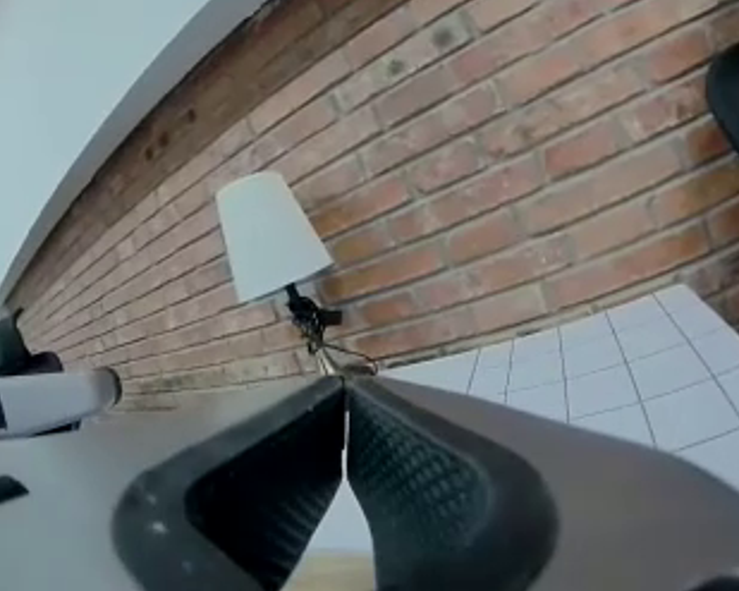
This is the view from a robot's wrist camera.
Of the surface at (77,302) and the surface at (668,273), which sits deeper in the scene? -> The surface at (77,302).
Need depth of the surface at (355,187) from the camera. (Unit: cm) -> 58.1 cm.
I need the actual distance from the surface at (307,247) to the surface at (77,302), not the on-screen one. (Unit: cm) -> 127.6 cm.
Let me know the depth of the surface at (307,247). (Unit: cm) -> 52.3 cm.
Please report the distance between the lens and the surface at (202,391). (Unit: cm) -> 96.0 cm.
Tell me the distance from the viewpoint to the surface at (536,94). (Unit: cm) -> 42.6 cm.
